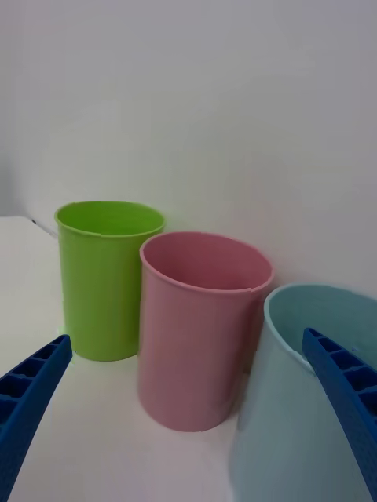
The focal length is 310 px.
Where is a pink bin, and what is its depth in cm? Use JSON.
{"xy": [199, 329], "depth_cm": 32.9}
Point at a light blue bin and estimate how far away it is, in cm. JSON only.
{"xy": [315, 409], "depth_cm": 23.1}
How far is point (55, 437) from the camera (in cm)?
37.0
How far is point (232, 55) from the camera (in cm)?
41.5
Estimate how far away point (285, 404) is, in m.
0.254
